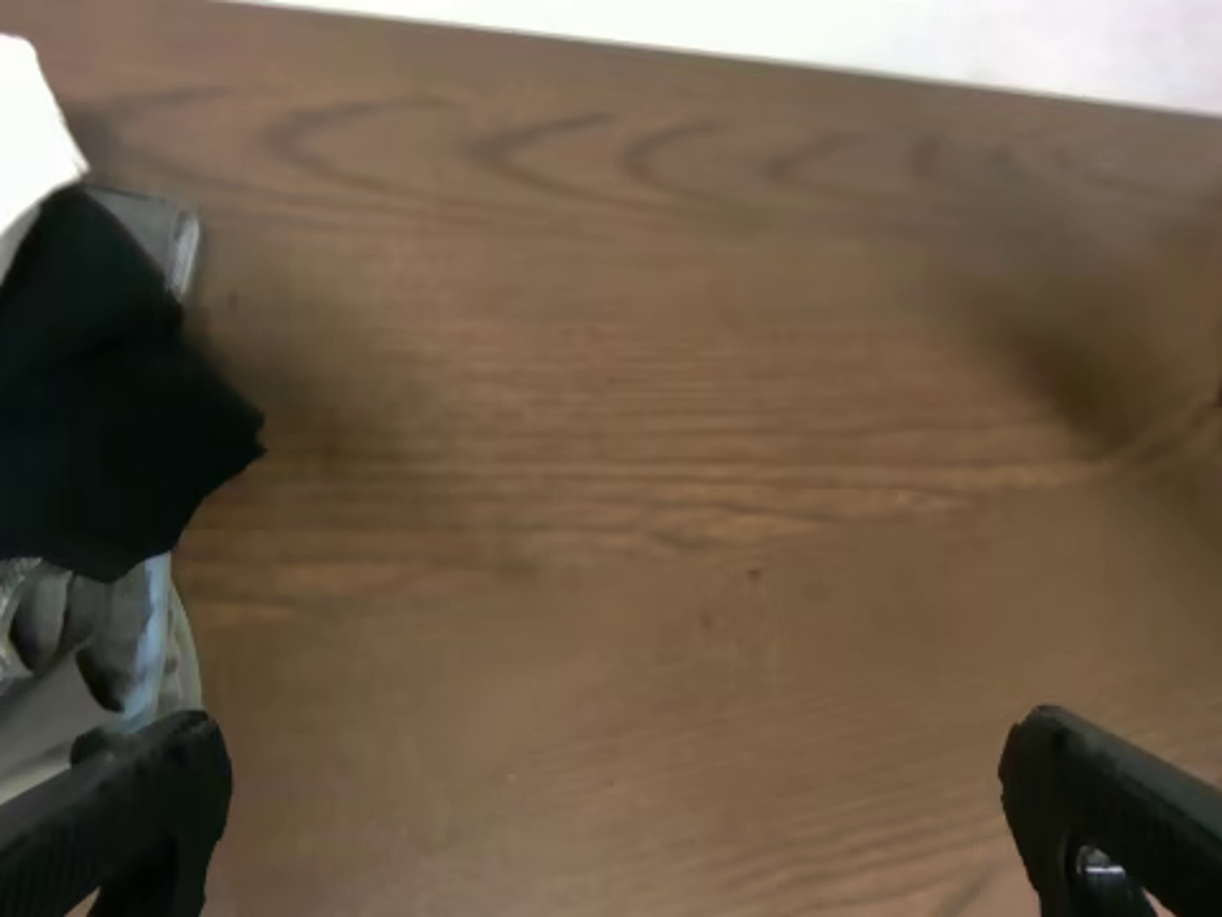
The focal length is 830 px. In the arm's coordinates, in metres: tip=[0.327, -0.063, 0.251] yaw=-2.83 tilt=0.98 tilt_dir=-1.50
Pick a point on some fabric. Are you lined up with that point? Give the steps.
Fabric: pixel (95, 429)
Spot straight below the gripper: (376, 846)
Gap right in the image ≈ -0.111 m
Gap up in the image ≈ 0.111 m
Image right, in the arm's axes = (cos(yaw), sin(yaw)) = (cos(-2.83), sin(-2.83)) = (-0.952, -0.307)
Image up, in the arm's axes = (-sin(yaw), cos(yaw)) = (0.307, -0.952)
Move = gap right × image right + gap up × image up = -0.111 × (-0.952, -0.307) + 0.111 × (0.307, -0.952) = (0.140, -0.072) m
New position = tip + move = (0.327, -0.063) + (0.140, -0.072) = (0.467, -0.135) m
Distance to move = √(0.140² + (-0.072)²) = 0.157 m
Lined up (within 0.02 m)? 0.157 ≥ 0.02, so no
